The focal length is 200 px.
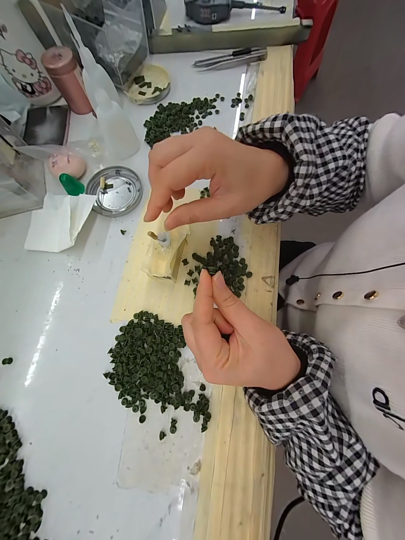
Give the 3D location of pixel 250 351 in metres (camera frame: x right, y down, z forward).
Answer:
(0.038, 0.064, 0.157)

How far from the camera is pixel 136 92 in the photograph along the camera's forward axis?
0.341 metres

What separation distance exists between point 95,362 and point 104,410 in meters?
0.053

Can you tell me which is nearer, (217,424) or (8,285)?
(217,424)

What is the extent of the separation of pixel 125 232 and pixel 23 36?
30.5 centimetres

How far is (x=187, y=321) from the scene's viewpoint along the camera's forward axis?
0.172 metres

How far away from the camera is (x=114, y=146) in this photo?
0.288 metres

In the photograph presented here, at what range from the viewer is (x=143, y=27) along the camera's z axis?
31.0 centimetres

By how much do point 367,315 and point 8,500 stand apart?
1.286 feet

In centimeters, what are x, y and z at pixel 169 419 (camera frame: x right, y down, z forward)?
(-3.6, 16.2, 21.6)

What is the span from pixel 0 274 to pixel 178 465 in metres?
0.320

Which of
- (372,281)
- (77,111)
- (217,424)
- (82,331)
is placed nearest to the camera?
(372,281)

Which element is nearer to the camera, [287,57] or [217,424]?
[217,424]

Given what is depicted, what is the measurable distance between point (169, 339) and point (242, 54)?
480mm

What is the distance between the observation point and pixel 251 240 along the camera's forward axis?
0.878 feet

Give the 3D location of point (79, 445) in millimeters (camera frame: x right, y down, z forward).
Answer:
(-133, 190, 215)

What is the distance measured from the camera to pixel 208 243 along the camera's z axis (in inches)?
10.55

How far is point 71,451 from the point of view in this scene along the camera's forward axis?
0.213 meters

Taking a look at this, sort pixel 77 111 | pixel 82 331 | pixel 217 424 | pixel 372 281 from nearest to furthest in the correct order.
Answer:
pixel 372 281, pixel 217 424, pixel 82 331, pixel 77 111

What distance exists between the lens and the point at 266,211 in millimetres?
212

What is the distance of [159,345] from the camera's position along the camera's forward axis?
0.745 ft

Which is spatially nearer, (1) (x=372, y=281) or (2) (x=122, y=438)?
(1) (x=372, y=281)

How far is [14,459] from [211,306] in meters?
0.270
